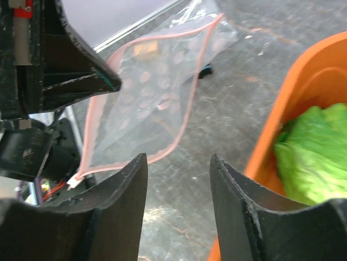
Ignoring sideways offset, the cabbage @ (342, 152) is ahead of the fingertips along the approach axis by 4 centimetres.
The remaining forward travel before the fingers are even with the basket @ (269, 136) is 4 centimetres.
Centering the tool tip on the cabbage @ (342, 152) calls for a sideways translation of 15 centimetres to the right.
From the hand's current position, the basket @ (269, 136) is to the right.
